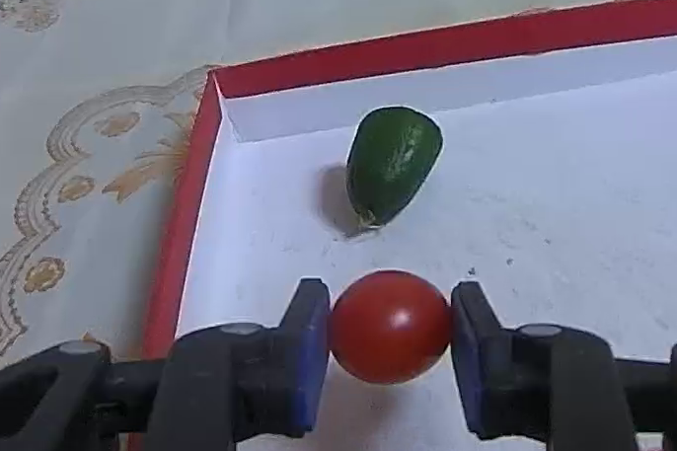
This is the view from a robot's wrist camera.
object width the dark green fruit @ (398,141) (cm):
2.6
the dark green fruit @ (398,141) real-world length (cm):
4.1
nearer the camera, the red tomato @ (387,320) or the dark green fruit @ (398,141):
red tomato
